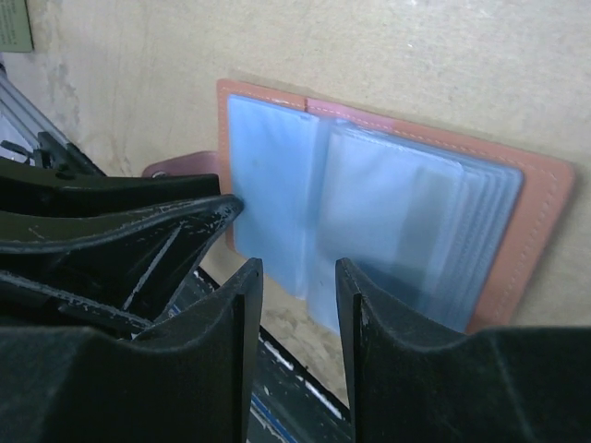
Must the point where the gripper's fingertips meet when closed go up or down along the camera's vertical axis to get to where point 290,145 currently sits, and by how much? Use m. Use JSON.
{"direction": "up", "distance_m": 0.052}

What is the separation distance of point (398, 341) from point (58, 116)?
464 mm

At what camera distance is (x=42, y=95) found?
1.360ft

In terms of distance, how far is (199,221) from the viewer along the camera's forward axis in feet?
0.618

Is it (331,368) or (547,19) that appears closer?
(547,19)

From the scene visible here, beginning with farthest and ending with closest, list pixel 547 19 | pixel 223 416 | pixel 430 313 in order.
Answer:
pixel 430 313 → pixel 547 19 → pixel 223 416

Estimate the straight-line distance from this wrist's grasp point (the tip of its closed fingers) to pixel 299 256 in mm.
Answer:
31

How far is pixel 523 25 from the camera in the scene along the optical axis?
10.2 cm

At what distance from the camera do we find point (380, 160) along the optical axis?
0.131 metres

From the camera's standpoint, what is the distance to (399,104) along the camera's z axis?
13.3 cm

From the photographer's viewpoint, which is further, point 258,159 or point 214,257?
point 214,257

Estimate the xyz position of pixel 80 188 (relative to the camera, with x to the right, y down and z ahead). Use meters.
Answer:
(-0.106, -0.018, 0.172)

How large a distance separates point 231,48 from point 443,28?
4.30 inches

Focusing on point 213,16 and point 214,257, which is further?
point 214,257

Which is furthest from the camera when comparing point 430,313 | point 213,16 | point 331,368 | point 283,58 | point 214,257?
point 214,257

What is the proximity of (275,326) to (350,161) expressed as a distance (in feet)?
0.433

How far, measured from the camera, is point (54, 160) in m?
0.412

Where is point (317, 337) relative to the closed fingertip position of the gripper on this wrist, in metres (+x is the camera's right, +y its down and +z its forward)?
(0.010, 0.047, 0.056)

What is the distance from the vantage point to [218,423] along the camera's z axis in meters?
0.075

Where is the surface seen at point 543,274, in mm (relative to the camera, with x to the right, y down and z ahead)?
(79, 16, 117)

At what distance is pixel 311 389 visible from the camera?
0.221 m

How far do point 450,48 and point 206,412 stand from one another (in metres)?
0.123

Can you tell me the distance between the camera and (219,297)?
99 mm

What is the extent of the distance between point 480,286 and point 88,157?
0.387m

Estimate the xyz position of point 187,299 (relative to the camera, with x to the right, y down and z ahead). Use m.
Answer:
(-0.094, 0.060, 0.299)

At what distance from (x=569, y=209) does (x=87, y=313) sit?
190 millimetres

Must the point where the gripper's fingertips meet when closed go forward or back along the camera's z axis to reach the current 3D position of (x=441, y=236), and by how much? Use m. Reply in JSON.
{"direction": "back", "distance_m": 0.025}
